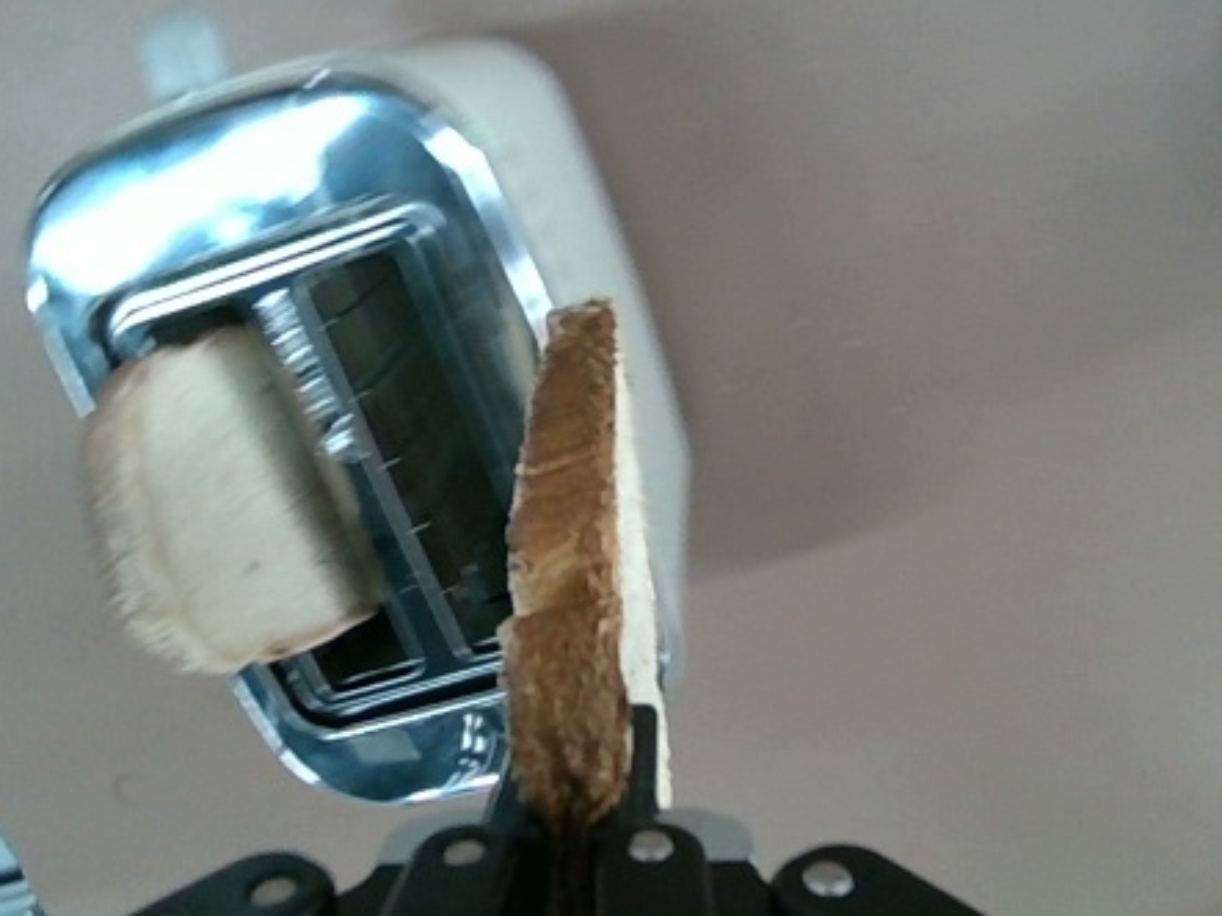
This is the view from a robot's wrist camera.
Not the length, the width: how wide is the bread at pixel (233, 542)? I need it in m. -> 0.069 meters
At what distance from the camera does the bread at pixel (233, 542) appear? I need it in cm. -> 30.8 centimeters
